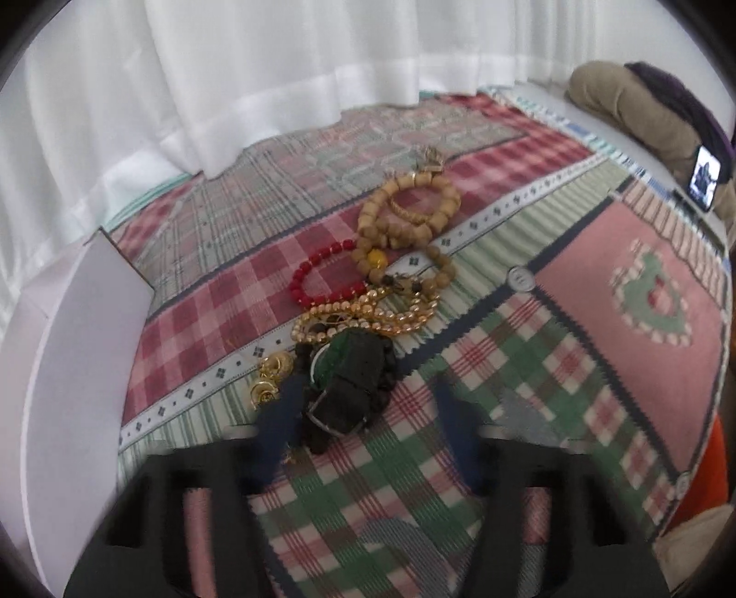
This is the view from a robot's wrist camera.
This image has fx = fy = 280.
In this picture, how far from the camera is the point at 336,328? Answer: 17.7 cm
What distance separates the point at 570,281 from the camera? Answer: 18.1 cm
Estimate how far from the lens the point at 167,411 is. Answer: 16.7 cm
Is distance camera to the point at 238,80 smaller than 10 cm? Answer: no
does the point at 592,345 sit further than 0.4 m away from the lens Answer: no
